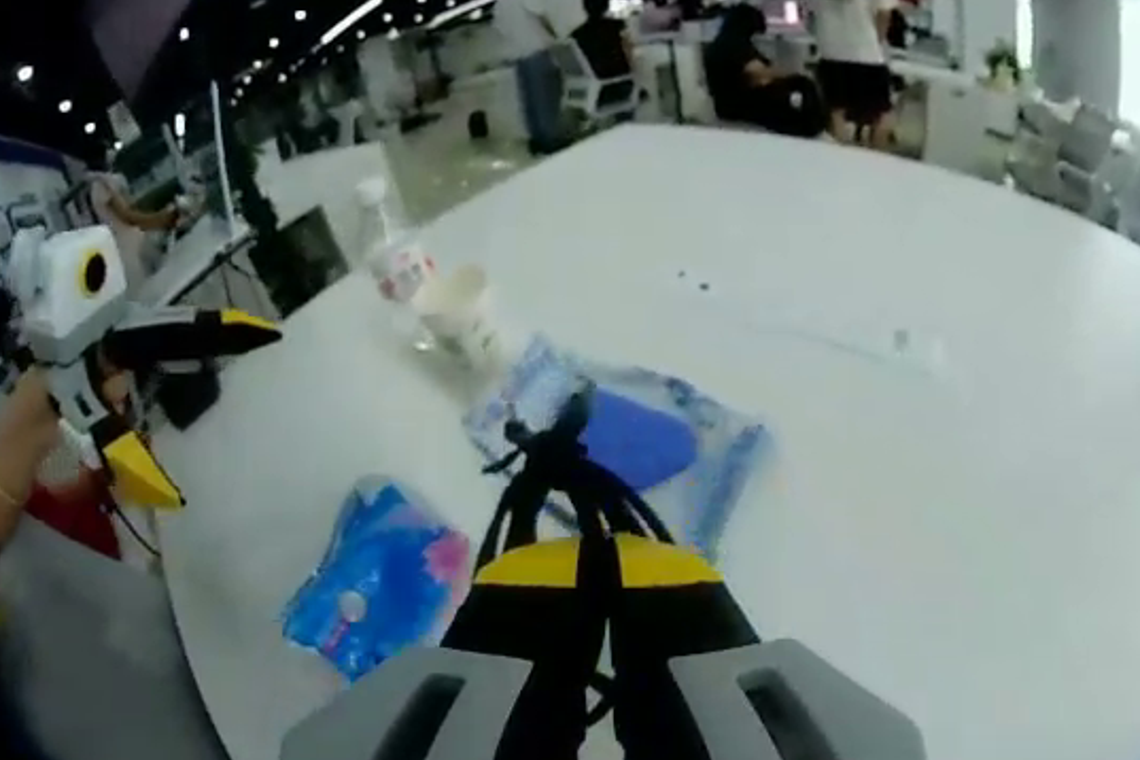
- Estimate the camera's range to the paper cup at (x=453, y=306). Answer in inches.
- 14.0in from the camera.
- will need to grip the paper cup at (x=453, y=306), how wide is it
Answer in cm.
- The paper cup at (x=453, y=306): about 5.2cm.
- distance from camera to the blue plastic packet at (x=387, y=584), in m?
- Maybe 0.226m.
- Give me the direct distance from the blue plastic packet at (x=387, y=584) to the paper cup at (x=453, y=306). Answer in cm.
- 22.1cm
